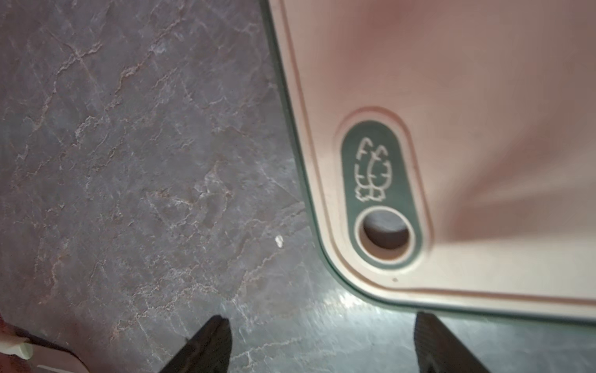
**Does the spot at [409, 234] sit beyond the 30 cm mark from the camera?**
No

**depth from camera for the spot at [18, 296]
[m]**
0.470 m

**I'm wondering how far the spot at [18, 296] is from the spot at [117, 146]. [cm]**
45.2 cm

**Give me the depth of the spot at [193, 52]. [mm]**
151 mm

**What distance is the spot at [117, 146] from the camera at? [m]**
0.211 m

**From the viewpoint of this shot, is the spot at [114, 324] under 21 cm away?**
No

